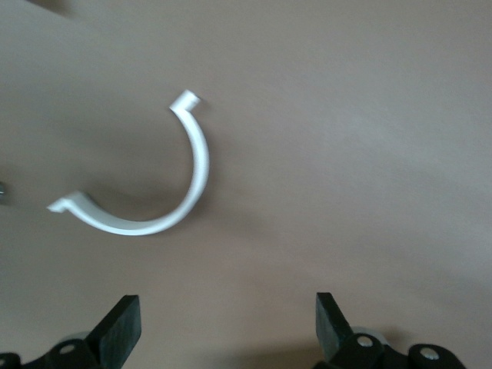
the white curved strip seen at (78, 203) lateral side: left
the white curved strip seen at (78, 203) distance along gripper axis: 15.8 cm
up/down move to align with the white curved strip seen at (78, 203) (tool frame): up 3.2 cm
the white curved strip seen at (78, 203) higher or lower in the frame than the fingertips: higher
